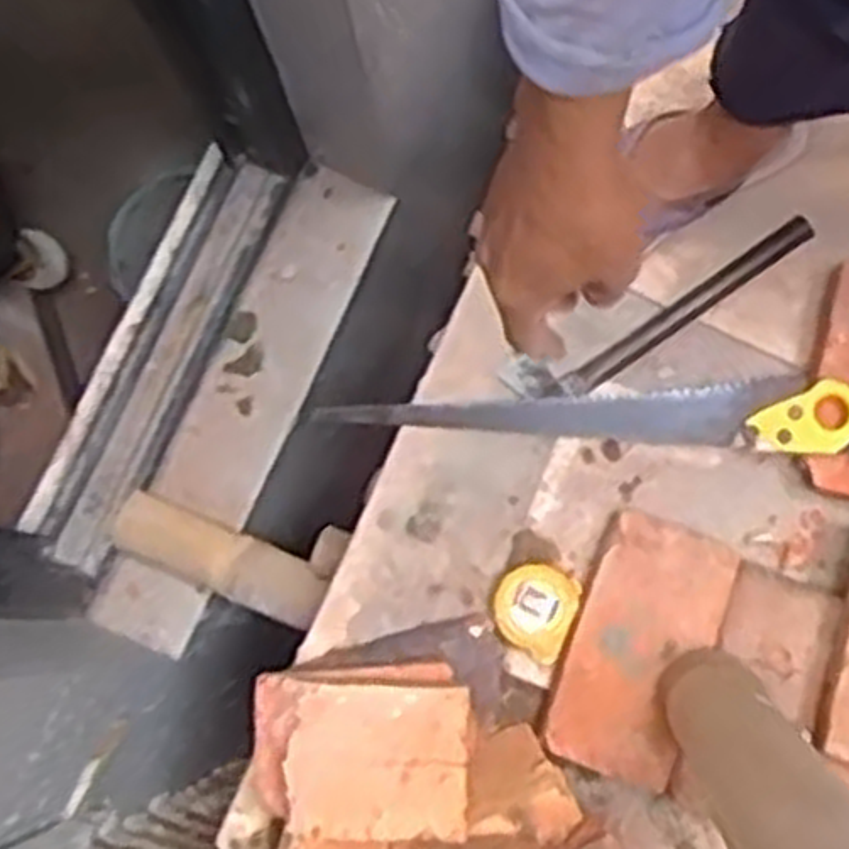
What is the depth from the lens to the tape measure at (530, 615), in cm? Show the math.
Edges: (553, 565), (516, 649)
Physical span across the line of sight ≈ 7.2 cm
Span in pixels = √((553 - 516)² + (649 - 565)²) = 92 px
Focal length ≈ 1230 px
Depth = focal length × physical span / span in pixels = 1230 × 7.2 / 92 = 96.3 cm
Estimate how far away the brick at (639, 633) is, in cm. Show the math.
Edges: (681, 526), (595, 772)
Physical span across the line of sight ≈ 20.1 cm
Span in pixels = √((681 - 595)² + (772 - 526)²) = 261 px
Depth = focal length × physical span / span in pixels = 1230 × 20.1 / 261 = 94.7 cm
